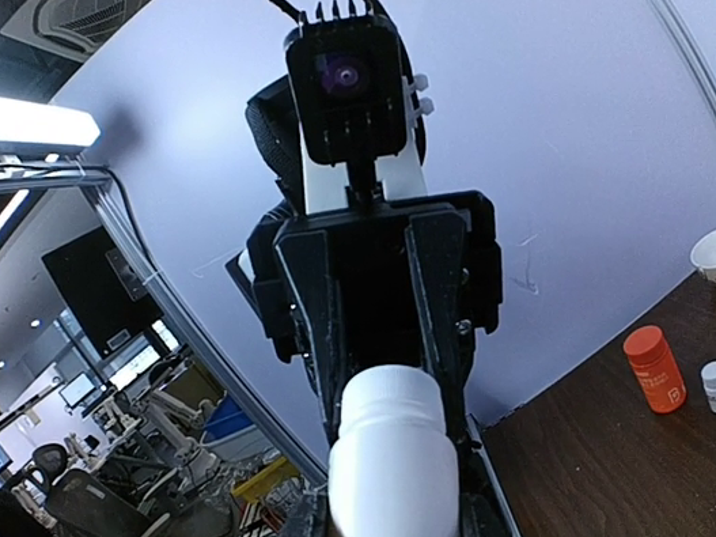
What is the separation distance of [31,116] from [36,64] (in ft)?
8.38

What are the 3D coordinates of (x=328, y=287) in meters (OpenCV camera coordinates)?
(-0.009, 0.006, 0.146)

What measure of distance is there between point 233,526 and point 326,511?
74.05 inches

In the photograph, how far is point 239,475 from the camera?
974 mm

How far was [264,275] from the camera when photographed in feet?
0.61

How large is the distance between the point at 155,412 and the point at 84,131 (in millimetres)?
937

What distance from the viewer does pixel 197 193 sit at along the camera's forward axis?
28.13 inches

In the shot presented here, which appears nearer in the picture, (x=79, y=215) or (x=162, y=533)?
(x=162, y=533)

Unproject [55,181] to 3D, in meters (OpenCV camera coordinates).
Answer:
(-0.440, -0.125, 0.563)

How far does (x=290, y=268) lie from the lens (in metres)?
0.16

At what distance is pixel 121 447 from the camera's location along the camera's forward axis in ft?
11.28

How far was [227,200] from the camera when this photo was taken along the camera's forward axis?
2.347ft

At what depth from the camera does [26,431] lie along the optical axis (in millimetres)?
2862

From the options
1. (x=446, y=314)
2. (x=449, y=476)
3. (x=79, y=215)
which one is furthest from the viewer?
(x=79, y=215)

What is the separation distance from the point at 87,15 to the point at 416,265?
2.52 meters

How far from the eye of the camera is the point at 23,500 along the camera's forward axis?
6.826 feet

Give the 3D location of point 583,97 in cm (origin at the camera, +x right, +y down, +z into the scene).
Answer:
(37.1, -28.8, 66.8)

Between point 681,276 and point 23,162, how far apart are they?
106.8 centimetres

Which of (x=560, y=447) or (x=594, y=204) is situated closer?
(x=560, y=447)

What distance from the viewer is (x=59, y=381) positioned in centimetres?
350.0

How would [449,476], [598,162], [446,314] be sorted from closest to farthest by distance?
[449,476], [446,314], [598,162]

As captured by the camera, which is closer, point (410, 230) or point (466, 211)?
point (410, 230)

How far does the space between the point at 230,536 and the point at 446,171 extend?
165.0 centimetres
